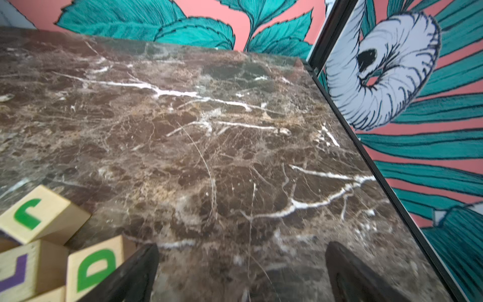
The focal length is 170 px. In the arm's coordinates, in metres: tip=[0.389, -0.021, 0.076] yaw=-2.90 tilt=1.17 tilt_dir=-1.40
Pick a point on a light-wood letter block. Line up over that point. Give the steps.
Light-wood letter block: at (44, 216)
Where the gripper would land: (227, 269)
Gap right in the image ≈ -0.131 m
Gap up in the image ≈ 0.021 m
Image right, in the arm's axes = (cos(yaw), sin(yaw)) = (cos(-2.90), sin(-2.90)) = (-0.971, -0.239)
Image up, in the arm's axes = (-sin(yaw), cos(yaw)) = (0.239, -0.971)
Move = gap right * image right + gap up * image up = -0.131 * (-0.971, -0.239) + 0.021 * (0.239, -0.971) = (0.132, 0.011) m
New position = tip + move = (0.389, -0.021) + (0.132, 0.011) = (0.521, -0.010) m
Distance to move = sqrt(0.132^2 + 0.011^2) = 0.132 m
Lined up to begin with (within 0.02 m)? 0.132 >= 0.02, so no
